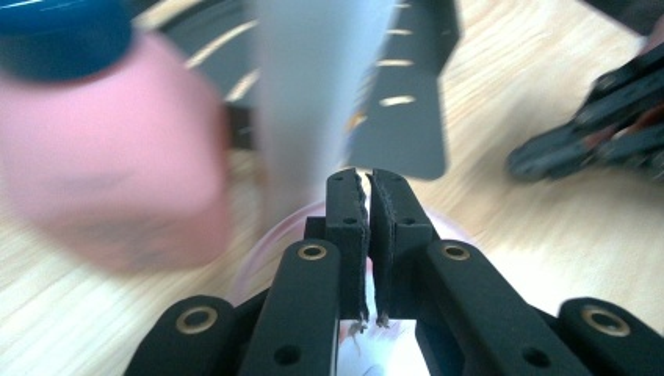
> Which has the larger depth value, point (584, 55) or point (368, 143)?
point (584, 55)
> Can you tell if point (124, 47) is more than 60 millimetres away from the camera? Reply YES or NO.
YES
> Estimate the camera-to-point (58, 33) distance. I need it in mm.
74 millimetres
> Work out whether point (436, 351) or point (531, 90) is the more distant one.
point (531, 90)
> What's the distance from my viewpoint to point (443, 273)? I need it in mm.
65 millimetres
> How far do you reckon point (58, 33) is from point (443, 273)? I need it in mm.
96 millimetres
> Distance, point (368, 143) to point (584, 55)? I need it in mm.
266 millimetres
